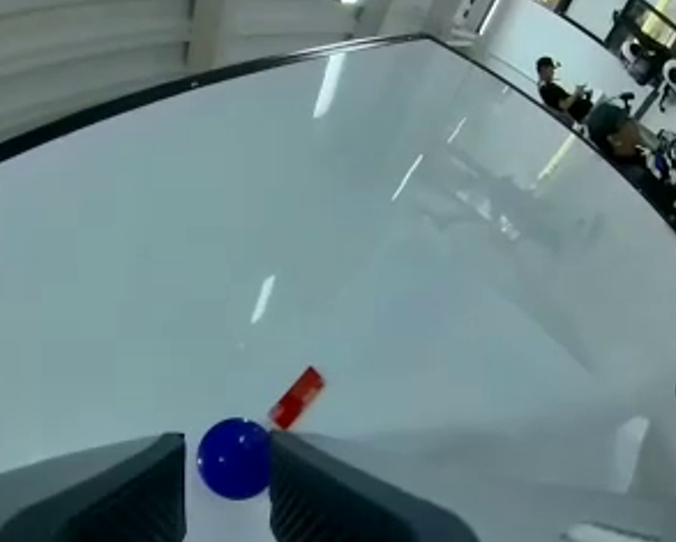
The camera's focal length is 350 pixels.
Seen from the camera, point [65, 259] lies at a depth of 4.8 in.
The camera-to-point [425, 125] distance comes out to 12.7 in.
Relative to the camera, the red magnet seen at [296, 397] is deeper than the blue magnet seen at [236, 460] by 1.6 in.
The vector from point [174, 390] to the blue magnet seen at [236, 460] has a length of 1.5 in.
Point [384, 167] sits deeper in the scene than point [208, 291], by 4.2 in.
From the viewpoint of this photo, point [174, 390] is 4.5 in away.
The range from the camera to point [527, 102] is 21.6 in.
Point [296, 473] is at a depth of 3.4 in.
